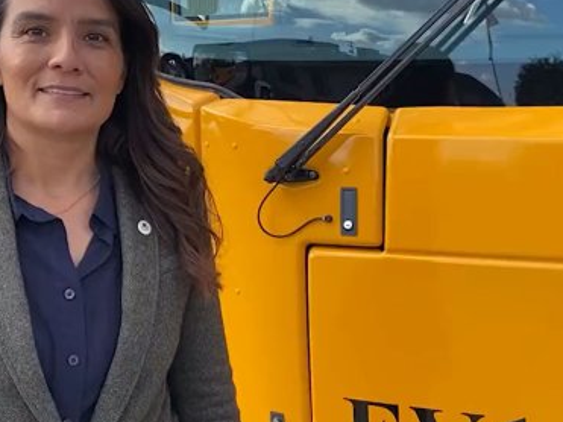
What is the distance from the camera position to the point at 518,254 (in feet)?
5.39

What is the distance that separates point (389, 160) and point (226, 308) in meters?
0.54

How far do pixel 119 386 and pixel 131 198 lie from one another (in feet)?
1.06

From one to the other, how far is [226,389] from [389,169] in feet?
1.77

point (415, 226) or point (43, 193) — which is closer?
point (43, 193)

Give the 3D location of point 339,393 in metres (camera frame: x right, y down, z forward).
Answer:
(0.12, 0.39, 1.84)

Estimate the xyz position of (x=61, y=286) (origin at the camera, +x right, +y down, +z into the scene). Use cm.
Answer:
(-33, 11, 128)

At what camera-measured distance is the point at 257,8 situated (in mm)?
2066

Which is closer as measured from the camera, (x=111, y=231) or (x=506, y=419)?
(x=111, y=231)

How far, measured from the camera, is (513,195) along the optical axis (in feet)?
5.33

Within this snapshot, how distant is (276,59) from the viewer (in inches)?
78.4

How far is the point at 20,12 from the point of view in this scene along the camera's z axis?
1299 millimetres

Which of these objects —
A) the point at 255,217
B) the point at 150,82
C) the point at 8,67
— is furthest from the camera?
the point at 255,217

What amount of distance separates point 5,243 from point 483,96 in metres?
1.05

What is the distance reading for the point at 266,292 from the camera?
6.14ft

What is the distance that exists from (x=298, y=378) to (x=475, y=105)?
707 mm

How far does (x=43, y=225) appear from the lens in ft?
4.31

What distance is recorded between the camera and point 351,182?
1741mm

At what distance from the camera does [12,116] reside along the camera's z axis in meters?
1.34

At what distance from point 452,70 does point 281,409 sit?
84 centimetres

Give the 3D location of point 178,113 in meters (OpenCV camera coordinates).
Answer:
(-0.24, -0.23, 1.98)

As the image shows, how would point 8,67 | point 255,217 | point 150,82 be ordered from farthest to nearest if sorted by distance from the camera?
point 255,217
point 150,82
point 8,67

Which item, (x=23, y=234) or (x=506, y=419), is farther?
(x=506, y=419)
